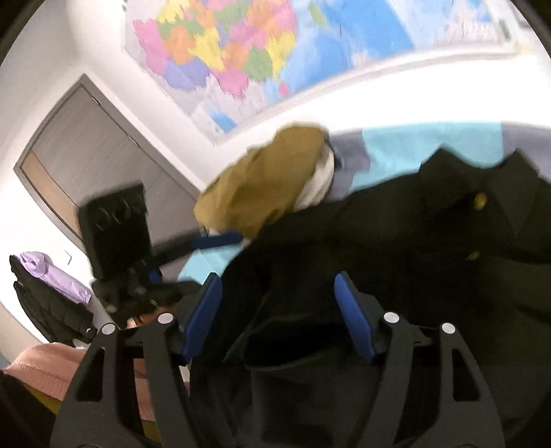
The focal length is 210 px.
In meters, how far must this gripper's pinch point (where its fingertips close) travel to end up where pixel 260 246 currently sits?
0.16

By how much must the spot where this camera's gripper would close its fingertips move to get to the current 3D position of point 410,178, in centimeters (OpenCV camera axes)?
(17.2, -9.6, 10.5)

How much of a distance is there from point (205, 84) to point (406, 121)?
1.800ft

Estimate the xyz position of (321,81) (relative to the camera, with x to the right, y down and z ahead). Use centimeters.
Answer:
(8.0, -25.8, 32.0)

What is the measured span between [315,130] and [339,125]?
0.05 metres

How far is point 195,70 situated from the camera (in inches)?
18.62

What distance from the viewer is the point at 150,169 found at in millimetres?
1269

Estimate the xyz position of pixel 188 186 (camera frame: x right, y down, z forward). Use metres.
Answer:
(-0.648, -0.268, 1.435)

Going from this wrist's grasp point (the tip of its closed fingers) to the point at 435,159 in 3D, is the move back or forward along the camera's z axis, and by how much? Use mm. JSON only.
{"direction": "forward", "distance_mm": 84}

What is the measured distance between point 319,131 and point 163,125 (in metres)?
1.00

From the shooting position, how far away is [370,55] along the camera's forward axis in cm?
22.6

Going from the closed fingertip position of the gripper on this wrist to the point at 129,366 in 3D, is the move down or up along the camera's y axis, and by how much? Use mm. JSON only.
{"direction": "down", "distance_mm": 21}

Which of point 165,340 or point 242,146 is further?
point 242,146

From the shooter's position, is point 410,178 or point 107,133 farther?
point 107,133

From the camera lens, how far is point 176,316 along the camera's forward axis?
7.7 cm

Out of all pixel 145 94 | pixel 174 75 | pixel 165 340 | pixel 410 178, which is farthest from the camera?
pixel 145 94

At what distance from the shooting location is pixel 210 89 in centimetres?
52.3

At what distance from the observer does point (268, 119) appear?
0.51 metres

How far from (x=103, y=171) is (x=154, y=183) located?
417 mm

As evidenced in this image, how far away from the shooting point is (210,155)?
965 millimetres

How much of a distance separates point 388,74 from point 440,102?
0.10 m

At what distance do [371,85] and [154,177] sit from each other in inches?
56.95

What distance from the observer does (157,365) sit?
0.05 m

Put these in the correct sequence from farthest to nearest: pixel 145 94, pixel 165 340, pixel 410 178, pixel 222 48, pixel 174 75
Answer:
pixel 145 94
pixel 174 75
pixel 222 48
pixel 410 178
pixel 165 340

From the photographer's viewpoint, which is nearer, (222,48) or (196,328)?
(196,328)

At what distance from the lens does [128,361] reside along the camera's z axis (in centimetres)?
5.6

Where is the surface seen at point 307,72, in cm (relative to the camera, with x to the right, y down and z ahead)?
(5.5, -28.0, 31.8)
